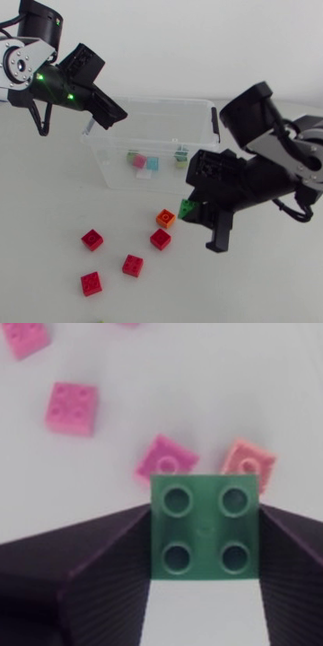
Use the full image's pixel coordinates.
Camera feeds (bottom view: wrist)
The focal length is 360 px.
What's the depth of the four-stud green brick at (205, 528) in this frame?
10 centimeters
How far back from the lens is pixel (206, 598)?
23 centimeters
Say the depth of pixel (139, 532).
9 centimeters
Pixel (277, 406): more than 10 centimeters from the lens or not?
yep
